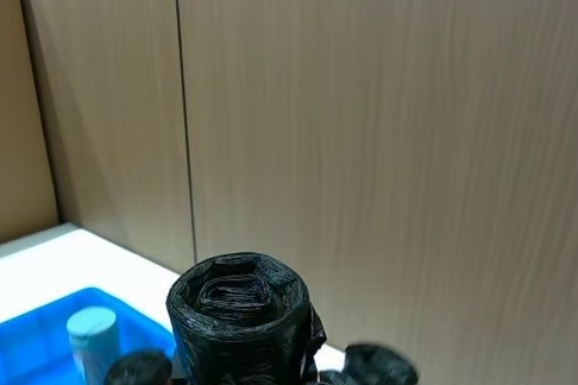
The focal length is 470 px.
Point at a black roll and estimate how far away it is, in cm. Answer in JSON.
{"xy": [249, 330], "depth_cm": 12.2}
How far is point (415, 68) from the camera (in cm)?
40.0
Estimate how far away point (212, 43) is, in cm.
55.3
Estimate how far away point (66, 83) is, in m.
0.806
